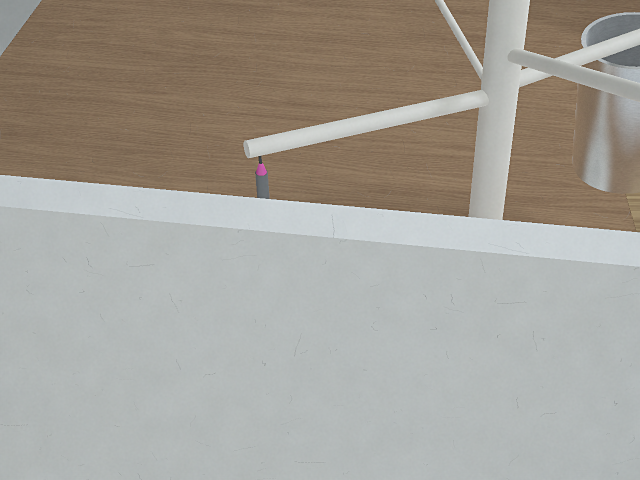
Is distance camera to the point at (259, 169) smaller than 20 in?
no
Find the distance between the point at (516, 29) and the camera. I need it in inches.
24.8
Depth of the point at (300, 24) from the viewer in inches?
43.8
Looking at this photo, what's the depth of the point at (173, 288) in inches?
17.4
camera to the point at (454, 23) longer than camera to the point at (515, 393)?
yes
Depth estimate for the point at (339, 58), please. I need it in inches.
41.7
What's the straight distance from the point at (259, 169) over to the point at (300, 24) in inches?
20.4
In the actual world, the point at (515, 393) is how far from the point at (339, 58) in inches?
26.1
